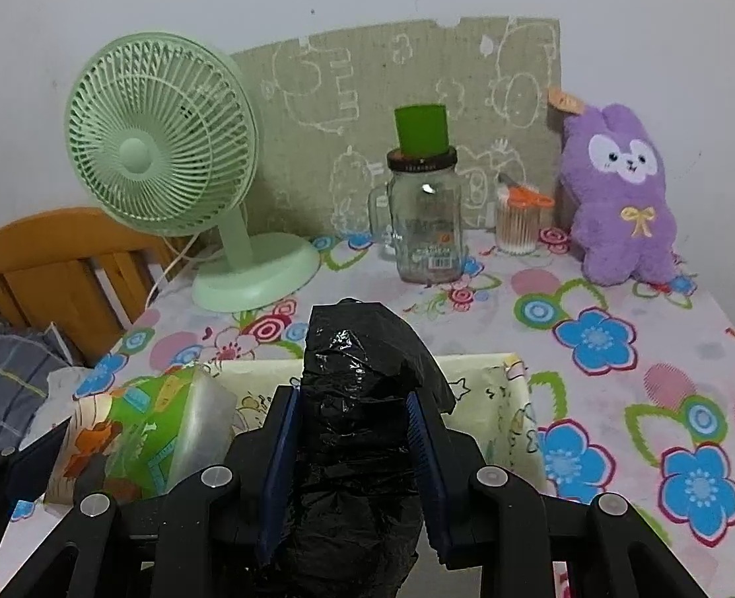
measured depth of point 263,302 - 45.0 centimeters
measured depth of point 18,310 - 82.5 centimeters
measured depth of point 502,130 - 46.0 centimeters
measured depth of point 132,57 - 26.2 centimeters
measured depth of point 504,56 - 40.5 centimeters
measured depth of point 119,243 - 61.0 centimeters
